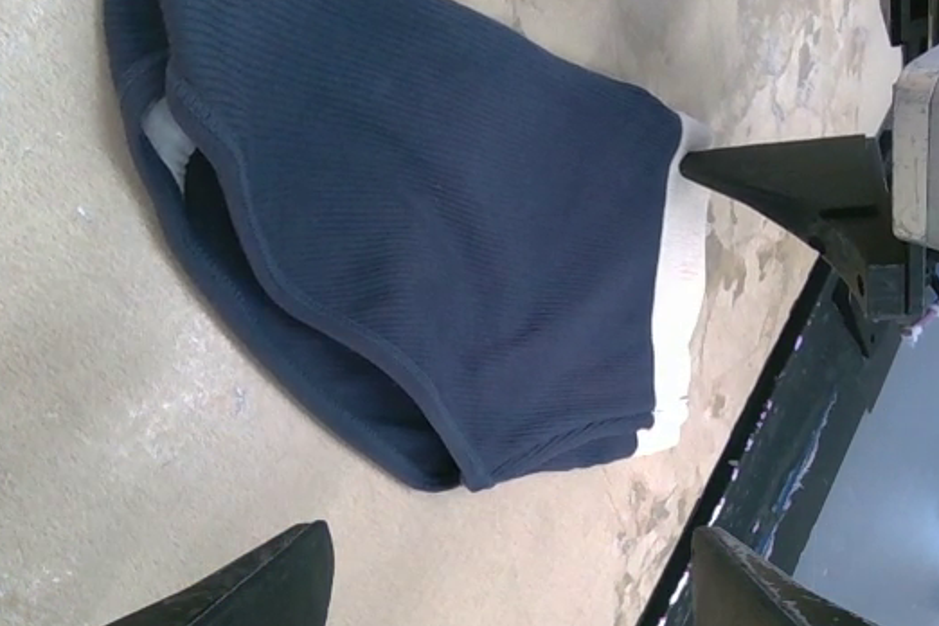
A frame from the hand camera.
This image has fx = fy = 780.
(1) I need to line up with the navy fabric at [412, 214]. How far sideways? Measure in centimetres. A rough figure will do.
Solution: 3 centimetres to the left
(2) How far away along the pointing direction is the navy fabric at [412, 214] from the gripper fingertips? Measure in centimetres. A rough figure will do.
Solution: 12 centimetres
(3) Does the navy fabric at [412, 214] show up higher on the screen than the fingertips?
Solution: yes
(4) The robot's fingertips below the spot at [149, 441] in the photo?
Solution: yes
